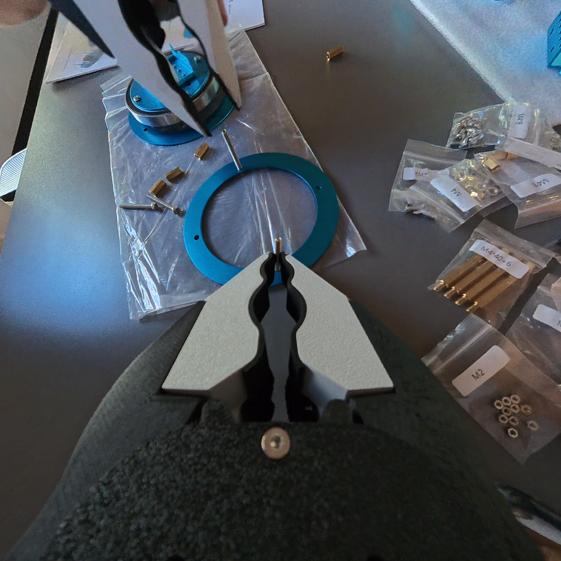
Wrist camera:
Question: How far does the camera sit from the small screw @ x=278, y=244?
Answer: 137mm.

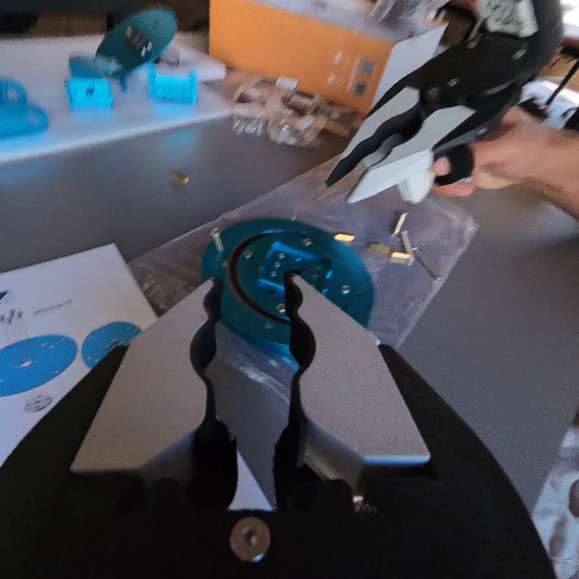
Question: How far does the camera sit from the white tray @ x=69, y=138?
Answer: 306mm.

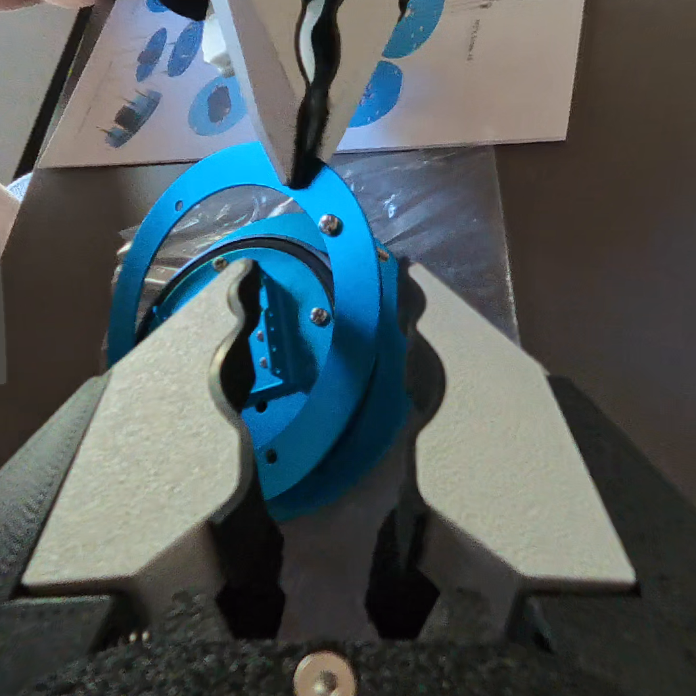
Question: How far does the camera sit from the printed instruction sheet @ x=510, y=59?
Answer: 205mm.

